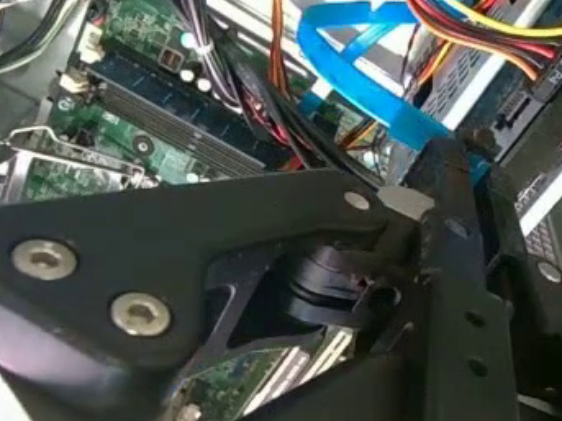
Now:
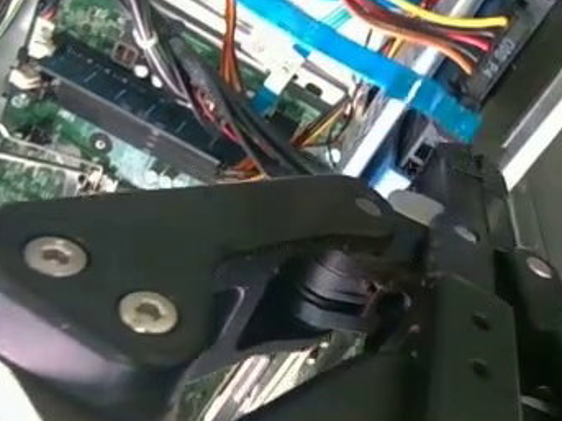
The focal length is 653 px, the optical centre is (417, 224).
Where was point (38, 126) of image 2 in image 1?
[84, 129]
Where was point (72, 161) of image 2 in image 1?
[115, 162]
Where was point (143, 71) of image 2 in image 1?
[189, 75]
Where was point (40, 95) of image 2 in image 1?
[87, 99]
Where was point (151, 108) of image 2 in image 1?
[196, 112]
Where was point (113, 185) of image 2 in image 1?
[154, 187]
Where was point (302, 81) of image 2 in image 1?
hidden
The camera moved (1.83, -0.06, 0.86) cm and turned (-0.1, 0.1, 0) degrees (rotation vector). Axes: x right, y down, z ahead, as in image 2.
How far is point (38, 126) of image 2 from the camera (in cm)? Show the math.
In image 1: (84, 129)
Lens distortion: small
With the camera's turn undone = (84, 129) rotated by (0.1, -0.1, 0) degrees = (82, 128)
Shift in x = 82 − 38 = 44 px
Pixels from centre = 82 − 417 = -335 px
Depth = (focal length × move right − pixels from centre × move ahead) / shift = (653 × 1.83 − (-335) × 0.86) / 44 = (1194.99 − (-288.1)) / 44 = 1483.09 / 44 = 33.7 cm
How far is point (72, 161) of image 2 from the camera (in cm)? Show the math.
In image 1: (115, 162)
Lens distortion: small
With the camera's turn undone = (115, 162) rotated by (0.1, -0.1, 0) degrees = (114, 161)
Shift in x = 114 − 72 = 42 px
Pixels from centre = 114 − 417 = -303 px
Depth = (focal length × move right − pixels from centre × move ahead) / shift = (653 × 1.83 − (-303) × 0.86) / 42 = (1194.99 − (-260.58)) / 42 = 1455.57 / 42 = 34.7 cm
